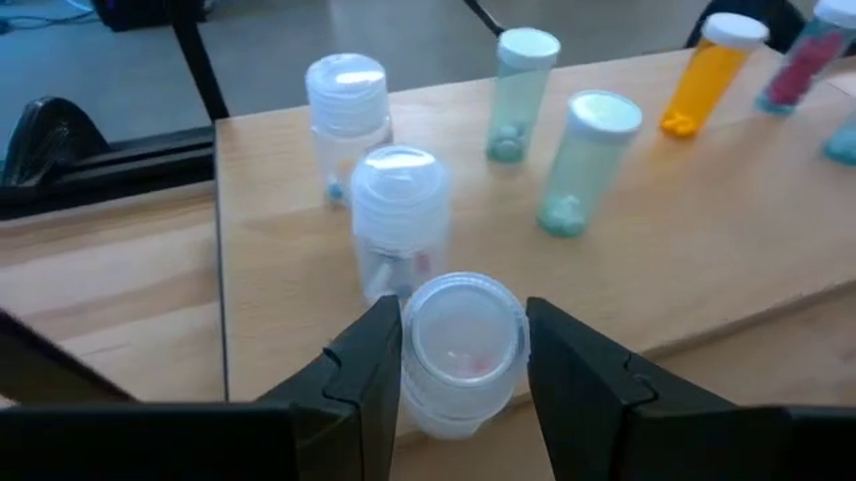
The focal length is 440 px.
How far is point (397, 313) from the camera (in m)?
0.09
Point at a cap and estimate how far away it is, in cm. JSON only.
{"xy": [527, 48], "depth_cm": 18.7}
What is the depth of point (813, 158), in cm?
24.3
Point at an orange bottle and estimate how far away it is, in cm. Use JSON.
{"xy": [736, 32], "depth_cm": 20.9}
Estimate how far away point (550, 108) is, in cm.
26.5
